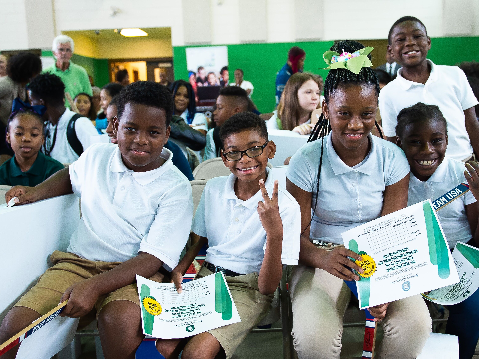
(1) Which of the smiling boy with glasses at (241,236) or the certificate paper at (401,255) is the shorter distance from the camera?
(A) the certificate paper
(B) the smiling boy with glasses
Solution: (A)
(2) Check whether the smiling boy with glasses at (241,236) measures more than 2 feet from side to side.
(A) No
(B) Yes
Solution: (A)
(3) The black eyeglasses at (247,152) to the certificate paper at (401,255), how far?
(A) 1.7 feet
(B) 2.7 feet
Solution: (A)
